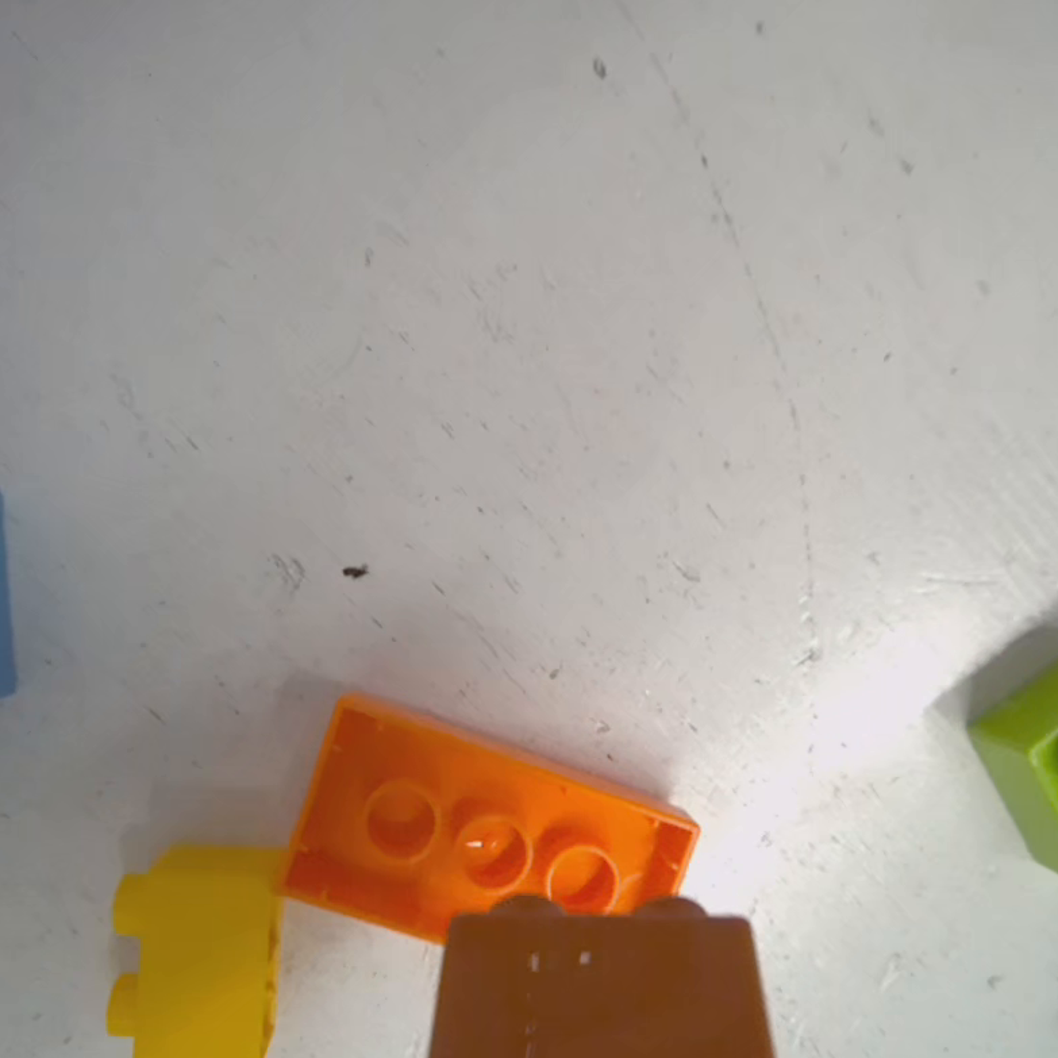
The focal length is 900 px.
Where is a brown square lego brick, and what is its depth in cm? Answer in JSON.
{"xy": [599, 1045], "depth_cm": 8.4}
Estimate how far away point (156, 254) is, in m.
0.149
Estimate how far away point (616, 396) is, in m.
0.162
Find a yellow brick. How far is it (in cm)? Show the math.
Position in the image: (195, 958)
Edges: (138, 959), (279, 966)
Apparent size = √((279 - 138)² + (966 - 959)²) = 141 px
True size ≈ 2.2 cm
Depth = focal length × true size / apparent size = 900 × 2.2 / 141 = 14.0 cm
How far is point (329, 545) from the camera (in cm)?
15.7
